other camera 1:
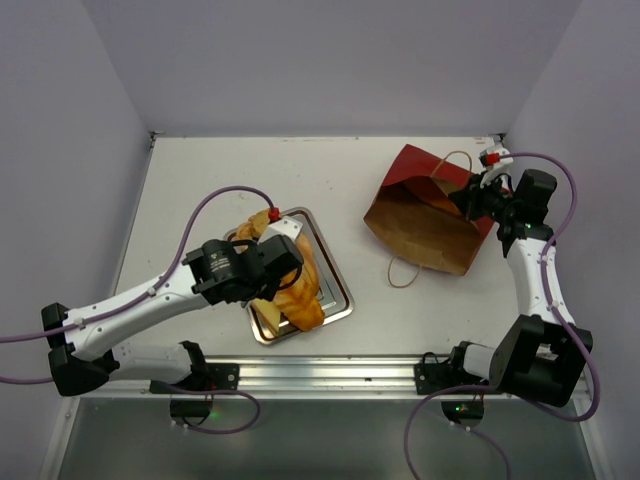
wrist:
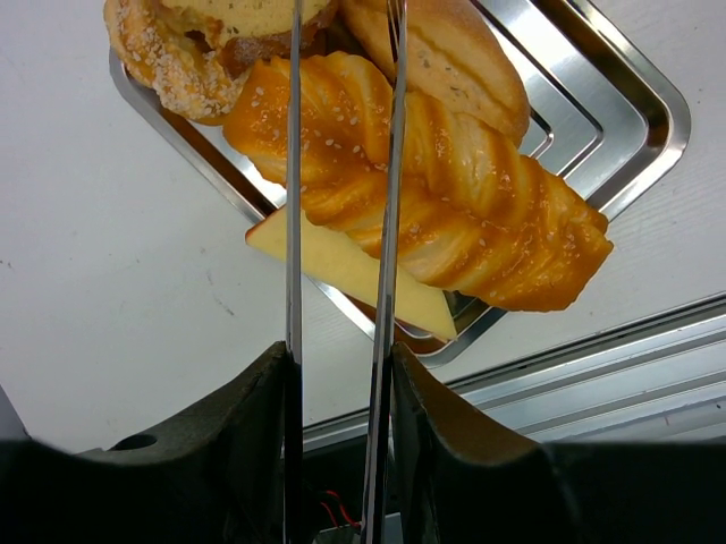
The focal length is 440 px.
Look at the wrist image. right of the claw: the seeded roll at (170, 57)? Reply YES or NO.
NO

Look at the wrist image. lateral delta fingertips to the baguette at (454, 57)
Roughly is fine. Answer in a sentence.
It's 6cm to the right.

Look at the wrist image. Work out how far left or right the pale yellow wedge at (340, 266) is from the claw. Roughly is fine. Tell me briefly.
About 1cm to the left.

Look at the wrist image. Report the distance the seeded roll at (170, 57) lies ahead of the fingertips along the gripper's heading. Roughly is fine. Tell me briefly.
Close to 18cm.

